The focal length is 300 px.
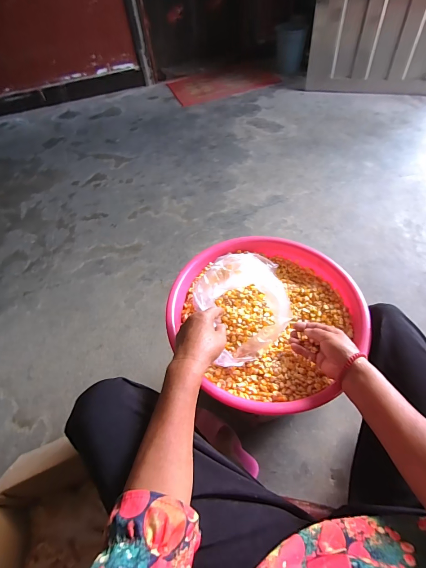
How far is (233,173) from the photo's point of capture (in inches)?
57.75

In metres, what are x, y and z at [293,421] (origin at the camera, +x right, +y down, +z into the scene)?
(0.210, 0.361, 0.783)

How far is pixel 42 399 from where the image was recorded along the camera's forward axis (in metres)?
0.89

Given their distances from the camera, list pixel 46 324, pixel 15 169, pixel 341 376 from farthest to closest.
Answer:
pixel 15 169 → pixel 46 324 → pixel 341 376

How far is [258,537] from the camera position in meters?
0.34

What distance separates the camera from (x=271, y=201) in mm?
1325

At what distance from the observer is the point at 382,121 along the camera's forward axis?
1651 mm

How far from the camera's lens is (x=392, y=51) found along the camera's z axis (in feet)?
5.52

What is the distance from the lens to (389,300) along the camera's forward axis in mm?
984

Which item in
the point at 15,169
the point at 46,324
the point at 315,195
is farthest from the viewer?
the point at 15,169

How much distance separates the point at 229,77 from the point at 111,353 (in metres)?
2.26

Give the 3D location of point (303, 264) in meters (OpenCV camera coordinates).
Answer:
(0.197, -0.044, 0.653)

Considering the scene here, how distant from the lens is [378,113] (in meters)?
1.70

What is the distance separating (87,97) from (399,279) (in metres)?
2.34

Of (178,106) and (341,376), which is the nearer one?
(341,376)

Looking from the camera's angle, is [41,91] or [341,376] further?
[41,91]

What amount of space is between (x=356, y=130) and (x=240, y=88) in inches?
34.63

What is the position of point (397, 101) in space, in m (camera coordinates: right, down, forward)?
(1.067, -1.059, 1.730)

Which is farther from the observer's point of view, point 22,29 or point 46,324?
point 22,29

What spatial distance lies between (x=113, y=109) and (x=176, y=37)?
0.69m

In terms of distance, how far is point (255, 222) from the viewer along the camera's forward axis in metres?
1.26

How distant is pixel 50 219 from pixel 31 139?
85.0 cm

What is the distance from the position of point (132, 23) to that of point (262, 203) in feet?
5.38
